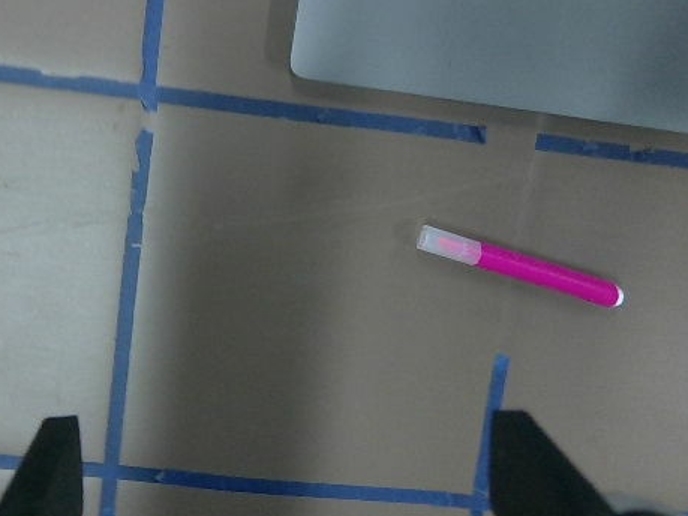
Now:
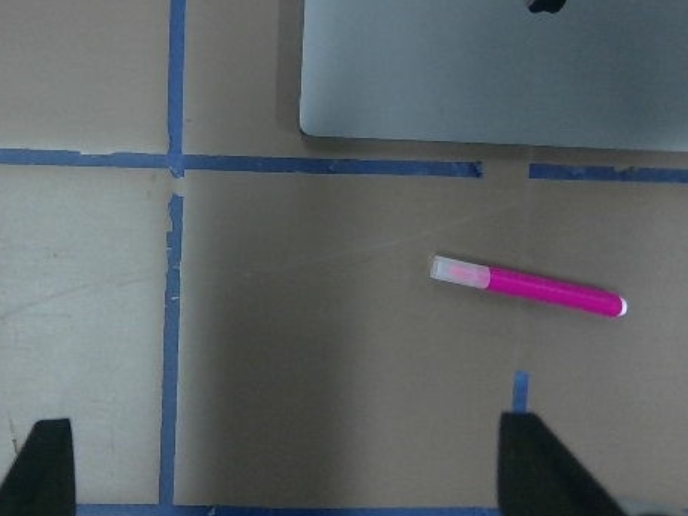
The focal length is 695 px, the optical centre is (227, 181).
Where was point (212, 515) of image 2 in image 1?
[160, 478]
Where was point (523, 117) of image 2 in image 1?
[539, 81]
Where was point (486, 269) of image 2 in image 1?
[477, 244]
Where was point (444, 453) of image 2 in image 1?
[410, 434]
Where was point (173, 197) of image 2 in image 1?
[142, 132]
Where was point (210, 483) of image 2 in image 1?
[161, 446]
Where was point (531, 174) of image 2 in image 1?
[538, 145]
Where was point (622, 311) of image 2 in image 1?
[618, 301]
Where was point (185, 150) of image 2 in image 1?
[159, 81]
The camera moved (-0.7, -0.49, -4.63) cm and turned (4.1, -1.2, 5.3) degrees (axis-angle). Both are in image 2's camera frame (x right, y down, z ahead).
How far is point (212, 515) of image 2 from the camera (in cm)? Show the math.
Same point in image 1: (160, 478)
Lens distortion: small
Without the rotation = (160, 478) rotated by (-4.1, 1.2, -5.3) degrees = (204, 543)
Parallax in y = 543 - 515 = 28 px
Pixels from centre = 543 - 181 = 362 px
Depth = (focal length · move down - pixels from centre · move ahead) / parallax = (695 · (-0.49) - 362 · (-4.63)) / 28 = (-340.55 - (-1676.06)) / 28 = 1335.51 / 28 = 47.7 cm
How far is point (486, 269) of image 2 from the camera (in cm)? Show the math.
Same point in image 1: (477, 244)
Lens distortion: small
Without the rotation = (477, 244) rotated by (-4.1, 1.2, -5.3) degrees = (503, 271)
Parallax in x = 503 - 486 = 17 px
Pixels from centre = 503 - 227 = 276 px
Depth = (focal length · move right - pixels from centre · move ahead) / parallax = (695 · (-0.7) - 276 · (-4.63)) / 17 = (-486.5 - (-1277.88)) / 17 = 791.38 / 17 = 46.6 cm
